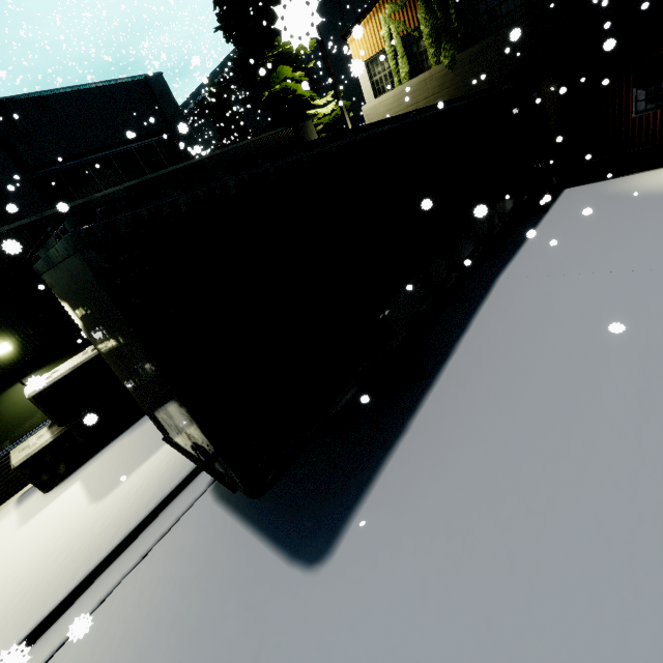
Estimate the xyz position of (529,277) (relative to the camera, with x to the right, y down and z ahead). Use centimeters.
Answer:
(438, -120, 732)

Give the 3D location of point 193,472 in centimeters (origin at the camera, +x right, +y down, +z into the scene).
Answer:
(-247, 253, 593)

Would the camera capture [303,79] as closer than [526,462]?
No

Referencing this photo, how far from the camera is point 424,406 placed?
5363 millimetres

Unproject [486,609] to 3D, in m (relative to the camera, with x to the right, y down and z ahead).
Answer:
(1.42, 2.54, 3.03)

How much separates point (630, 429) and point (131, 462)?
8.35m

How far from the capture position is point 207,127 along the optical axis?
44406mm

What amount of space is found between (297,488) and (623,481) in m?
3.94

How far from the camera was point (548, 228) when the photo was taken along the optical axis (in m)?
9.62

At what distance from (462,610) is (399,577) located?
0.65 meters

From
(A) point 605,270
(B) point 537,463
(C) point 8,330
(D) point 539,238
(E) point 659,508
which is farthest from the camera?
(D) point 539,238

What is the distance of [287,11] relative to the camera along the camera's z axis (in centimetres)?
98

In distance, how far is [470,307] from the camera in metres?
7.24

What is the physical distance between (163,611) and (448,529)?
3.72 meters

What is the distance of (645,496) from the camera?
326 centimetres

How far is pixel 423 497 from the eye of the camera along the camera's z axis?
13.5 feet

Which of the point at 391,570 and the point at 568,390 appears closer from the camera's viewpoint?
the point at 391,570

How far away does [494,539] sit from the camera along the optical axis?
3463 mm

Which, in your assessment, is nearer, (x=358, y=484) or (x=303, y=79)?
(x=358, y=484)

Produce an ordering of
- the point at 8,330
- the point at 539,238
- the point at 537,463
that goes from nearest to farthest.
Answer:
1. the point at 537,463
2. the point at 8,330
3. the point at 539,238

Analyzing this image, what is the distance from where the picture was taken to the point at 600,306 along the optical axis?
18.7 feet

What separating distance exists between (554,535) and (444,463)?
134 centimetres

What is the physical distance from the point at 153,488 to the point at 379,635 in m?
4.53
